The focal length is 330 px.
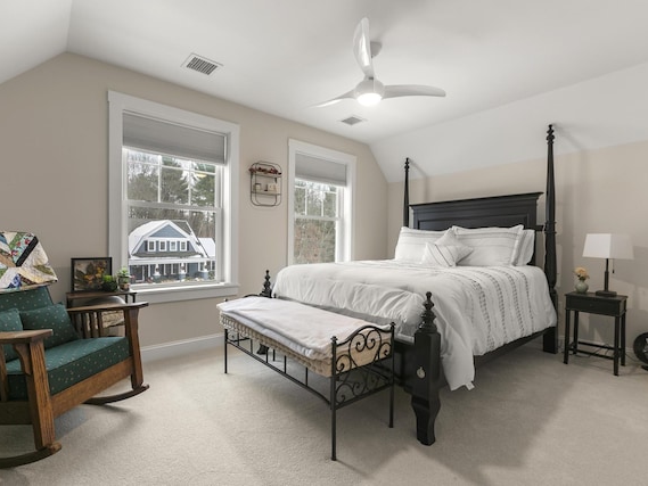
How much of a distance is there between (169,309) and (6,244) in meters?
1.35

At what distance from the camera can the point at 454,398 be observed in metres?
2.43

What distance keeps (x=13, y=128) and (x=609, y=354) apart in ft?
18.1

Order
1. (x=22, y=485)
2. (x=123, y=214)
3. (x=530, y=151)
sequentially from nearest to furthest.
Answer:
(x=22, y=485) < (x=123, y=214) < (x=530, y=151)

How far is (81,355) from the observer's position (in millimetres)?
1832

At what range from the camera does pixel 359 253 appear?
4955 millimetres

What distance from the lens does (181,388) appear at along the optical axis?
2444 millimetres

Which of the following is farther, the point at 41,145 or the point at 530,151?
the point at 530,151

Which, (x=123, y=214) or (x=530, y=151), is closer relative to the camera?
(x=123, y=214)

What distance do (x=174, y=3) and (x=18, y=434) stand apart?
276cm

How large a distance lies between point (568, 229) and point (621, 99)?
50.1 inches

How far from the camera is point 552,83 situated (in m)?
3.21

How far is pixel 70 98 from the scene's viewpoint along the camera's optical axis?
2574mm

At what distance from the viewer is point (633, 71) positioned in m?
2.94

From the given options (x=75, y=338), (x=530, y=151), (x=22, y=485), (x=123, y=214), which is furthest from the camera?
(x=530, y=151)

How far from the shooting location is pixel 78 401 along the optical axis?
179 cm

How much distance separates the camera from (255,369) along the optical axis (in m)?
2.83

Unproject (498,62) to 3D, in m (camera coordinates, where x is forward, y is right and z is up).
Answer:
(2.81, 1.42, 1.49)

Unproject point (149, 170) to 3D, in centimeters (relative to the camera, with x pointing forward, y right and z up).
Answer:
(310, -167, 70)

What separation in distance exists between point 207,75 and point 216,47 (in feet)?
1.59

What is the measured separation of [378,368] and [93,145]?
285 centimetres

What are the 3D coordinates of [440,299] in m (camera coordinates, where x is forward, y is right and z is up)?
(2.04, 0.69, -0.34)

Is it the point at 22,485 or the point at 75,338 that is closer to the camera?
the point at 22,485
